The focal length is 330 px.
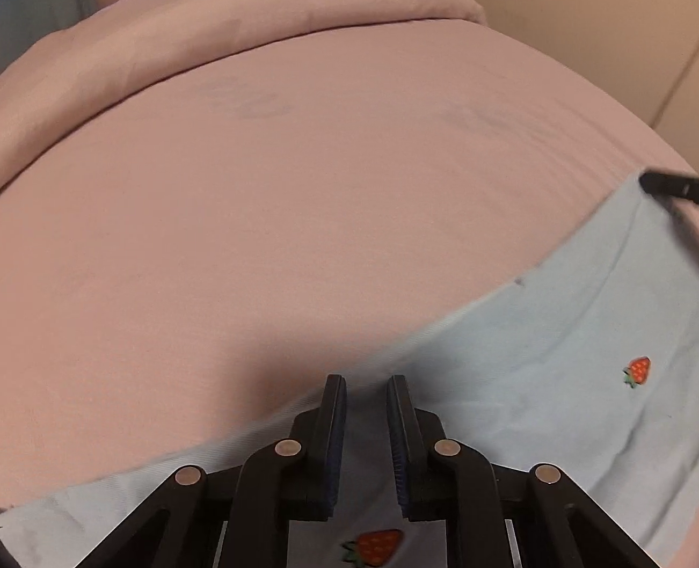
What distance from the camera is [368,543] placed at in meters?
0.093

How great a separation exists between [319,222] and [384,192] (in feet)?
0.139

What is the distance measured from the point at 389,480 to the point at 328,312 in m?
0.075

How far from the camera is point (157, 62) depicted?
271mm

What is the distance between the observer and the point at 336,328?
0.463ft

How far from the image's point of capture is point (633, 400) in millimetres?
112

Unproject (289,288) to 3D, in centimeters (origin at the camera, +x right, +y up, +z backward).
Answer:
(-2.8, -0.2, -15.1)

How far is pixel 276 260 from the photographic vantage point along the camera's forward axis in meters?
0.159

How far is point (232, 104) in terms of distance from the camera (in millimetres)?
239

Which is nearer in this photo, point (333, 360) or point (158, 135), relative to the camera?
point (333, 360)

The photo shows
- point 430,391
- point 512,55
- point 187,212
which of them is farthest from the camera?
point 512,55

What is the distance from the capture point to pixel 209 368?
131 mm

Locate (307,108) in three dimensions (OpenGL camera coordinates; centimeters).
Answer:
(-3.4, 13.6, -22.8)

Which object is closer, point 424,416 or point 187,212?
point 424,416

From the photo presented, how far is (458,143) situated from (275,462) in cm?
22.3

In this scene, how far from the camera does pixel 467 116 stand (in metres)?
0.231

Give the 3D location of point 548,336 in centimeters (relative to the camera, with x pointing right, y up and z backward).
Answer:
(9.1, -2.3, -13.0)

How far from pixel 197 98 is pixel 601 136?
40.3cm

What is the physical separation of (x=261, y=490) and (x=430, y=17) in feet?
1.981

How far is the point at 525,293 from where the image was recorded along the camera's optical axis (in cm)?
14.2

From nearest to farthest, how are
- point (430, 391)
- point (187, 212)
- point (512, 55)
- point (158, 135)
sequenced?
point (430, 391) < point (187, 212) < point (158, 135) < point (512, 55)

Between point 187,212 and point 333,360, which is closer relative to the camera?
point 333,360

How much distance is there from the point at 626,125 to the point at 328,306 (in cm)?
43.3
